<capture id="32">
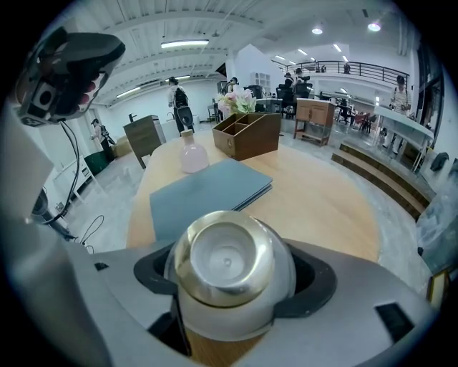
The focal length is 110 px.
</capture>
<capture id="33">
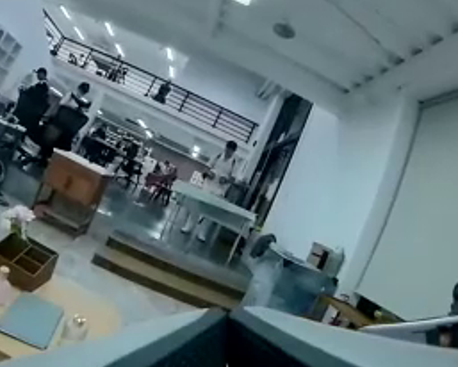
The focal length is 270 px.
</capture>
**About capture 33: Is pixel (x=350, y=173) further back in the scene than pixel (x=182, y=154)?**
No

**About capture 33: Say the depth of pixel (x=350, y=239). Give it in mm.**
Maybe 2236 mm.

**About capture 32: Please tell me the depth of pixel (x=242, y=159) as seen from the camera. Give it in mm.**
About 304 mm from the camera.

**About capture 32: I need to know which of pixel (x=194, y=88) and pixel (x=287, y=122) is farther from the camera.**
Pixel (x=194, y=88), I'd say.

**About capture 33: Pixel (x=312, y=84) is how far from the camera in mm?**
3212 mm or so.

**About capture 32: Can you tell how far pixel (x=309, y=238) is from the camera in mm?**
Roughly 118 mm.

